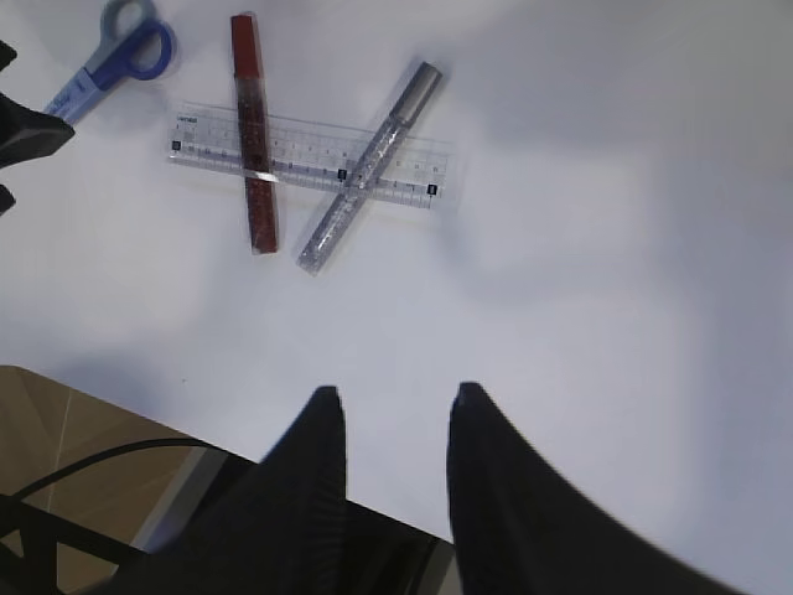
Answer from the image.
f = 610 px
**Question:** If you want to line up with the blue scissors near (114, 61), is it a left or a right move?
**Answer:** Left

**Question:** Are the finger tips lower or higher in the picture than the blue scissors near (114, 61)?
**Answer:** Lower

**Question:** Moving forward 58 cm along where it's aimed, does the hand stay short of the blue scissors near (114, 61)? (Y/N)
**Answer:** N

